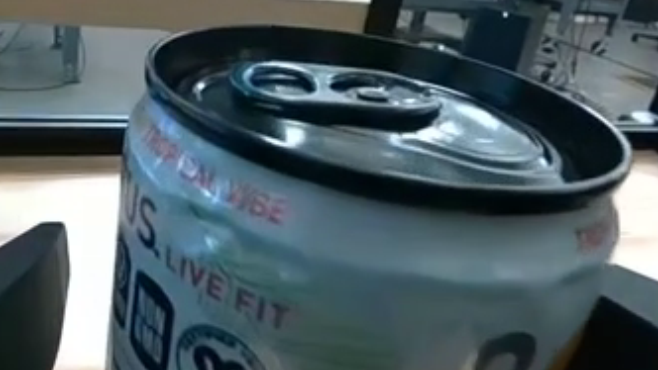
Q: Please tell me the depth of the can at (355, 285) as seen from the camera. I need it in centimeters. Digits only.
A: 6.2
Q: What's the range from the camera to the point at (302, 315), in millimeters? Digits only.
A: 64
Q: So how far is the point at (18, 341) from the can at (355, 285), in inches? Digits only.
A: 1.9
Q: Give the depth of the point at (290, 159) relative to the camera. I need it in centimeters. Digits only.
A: 6.2
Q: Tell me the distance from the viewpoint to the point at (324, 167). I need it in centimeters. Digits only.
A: 6.1
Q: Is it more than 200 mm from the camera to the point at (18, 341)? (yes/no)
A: no
